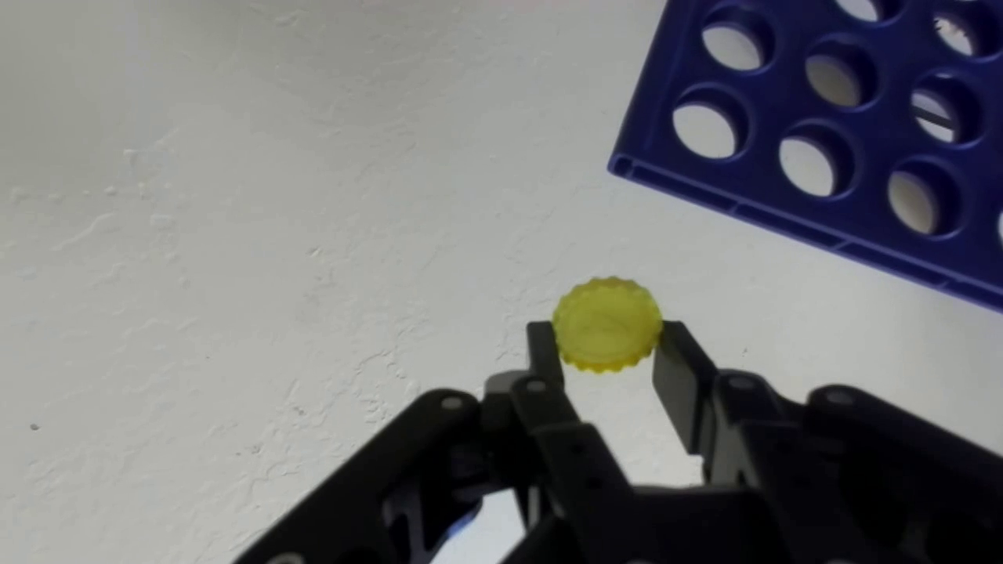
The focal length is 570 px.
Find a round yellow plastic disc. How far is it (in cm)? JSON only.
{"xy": [607, 316], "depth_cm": 17.2}
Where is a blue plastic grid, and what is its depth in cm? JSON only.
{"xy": [868, 135], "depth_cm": 17.9}
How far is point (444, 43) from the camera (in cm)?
30.4
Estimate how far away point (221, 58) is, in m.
0.245
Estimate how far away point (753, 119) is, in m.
0.179
